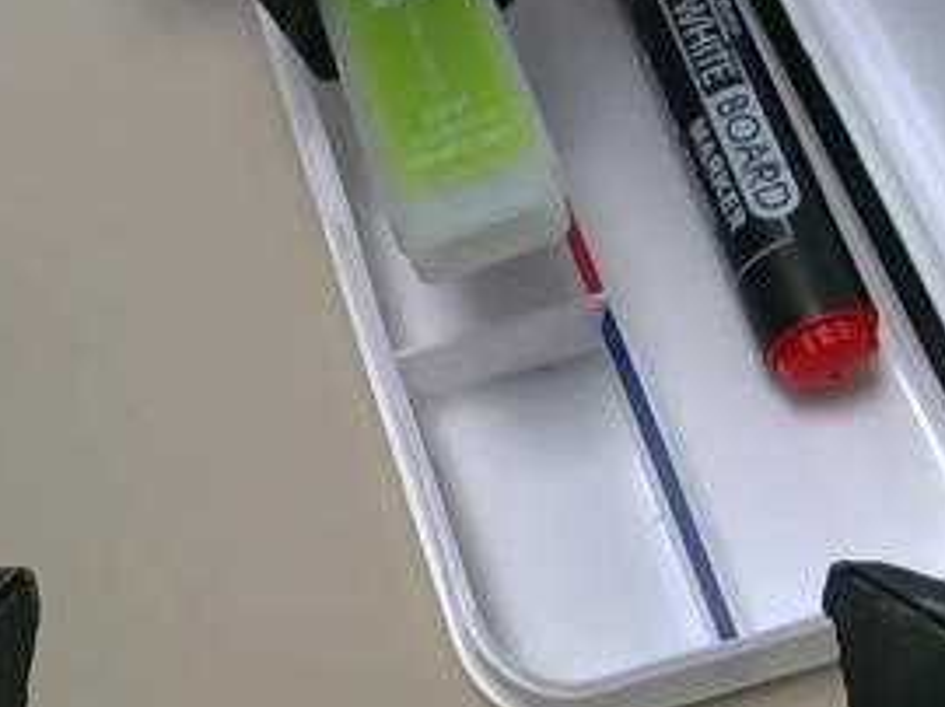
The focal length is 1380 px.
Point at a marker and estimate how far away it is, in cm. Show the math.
Location: (782, 243)
Endpoints: (670, 115), (771, 74)
Size in the image = sqrt((771 - 670)^2 + (115 - 74)^2) = 109 px
Physical size: about 1.7 cm
Distance from the camera = focal length * physical size / size in the image = 1380 * 1.7 / 109 = 21.5 cm
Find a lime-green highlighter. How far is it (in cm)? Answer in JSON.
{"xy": [446, 120], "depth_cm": 20.3}
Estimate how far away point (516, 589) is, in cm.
21.8
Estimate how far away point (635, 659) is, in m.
0.210
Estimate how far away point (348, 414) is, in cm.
23.7
